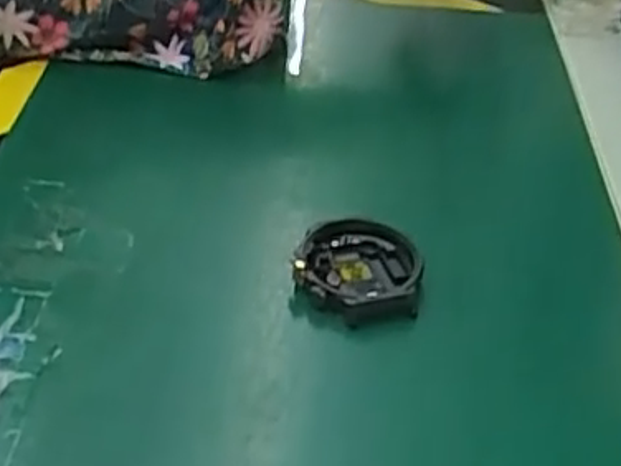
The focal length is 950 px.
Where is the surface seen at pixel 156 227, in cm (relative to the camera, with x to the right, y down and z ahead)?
(-6.6, -0.2, 40.4)

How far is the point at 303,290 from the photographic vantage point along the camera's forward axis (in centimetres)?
36.9

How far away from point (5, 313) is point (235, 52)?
0.20m

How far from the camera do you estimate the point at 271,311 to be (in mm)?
365

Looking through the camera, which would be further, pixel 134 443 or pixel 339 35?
pixel 339 35

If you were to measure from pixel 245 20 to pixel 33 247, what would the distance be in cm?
18.5

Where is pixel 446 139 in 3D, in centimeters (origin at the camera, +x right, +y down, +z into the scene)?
(8.4, -5.8, 58.4)

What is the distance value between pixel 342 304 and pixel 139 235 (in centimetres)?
9.6

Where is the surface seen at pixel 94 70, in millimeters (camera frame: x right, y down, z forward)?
(-117, -89, 511)

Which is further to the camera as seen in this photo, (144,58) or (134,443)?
(144,58)

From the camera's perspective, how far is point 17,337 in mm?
344

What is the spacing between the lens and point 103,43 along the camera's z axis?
0.50 metres

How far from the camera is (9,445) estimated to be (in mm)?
307

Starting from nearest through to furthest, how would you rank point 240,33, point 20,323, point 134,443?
point 134,443, point 20,323, point 240,33

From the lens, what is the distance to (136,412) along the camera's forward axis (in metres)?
0.32

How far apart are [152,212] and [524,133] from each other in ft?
0.92

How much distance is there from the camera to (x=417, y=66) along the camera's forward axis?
57.6cm

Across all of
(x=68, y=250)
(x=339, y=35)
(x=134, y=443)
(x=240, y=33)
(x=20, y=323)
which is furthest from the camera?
(x=339, y=35)

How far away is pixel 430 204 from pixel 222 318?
28.7cm

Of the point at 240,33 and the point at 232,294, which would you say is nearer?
the point at 232,294

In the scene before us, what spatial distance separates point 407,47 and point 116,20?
186 millimetres

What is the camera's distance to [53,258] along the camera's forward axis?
1.254ft

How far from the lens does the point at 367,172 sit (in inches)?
23.10
